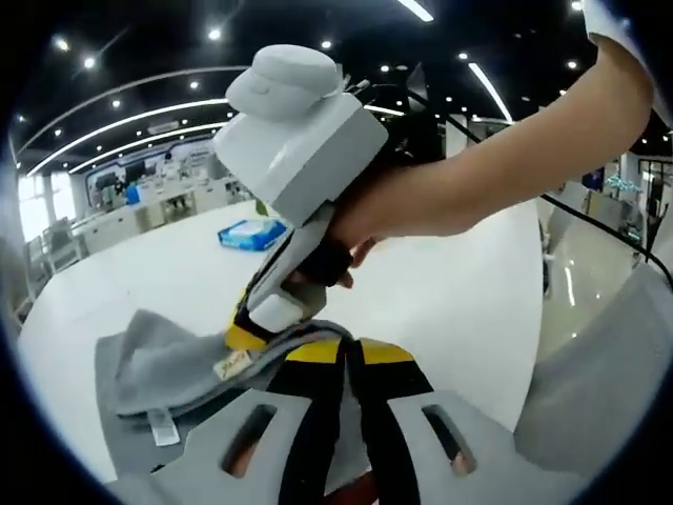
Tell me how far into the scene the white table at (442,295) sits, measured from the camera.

approx. 31.2 cm

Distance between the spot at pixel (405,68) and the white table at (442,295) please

approx. 468.3 cm

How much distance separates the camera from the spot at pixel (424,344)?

approx. 22.9 cm

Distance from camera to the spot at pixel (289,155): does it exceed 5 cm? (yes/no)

yes

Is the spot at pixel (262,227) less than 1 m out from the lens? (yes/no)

yes

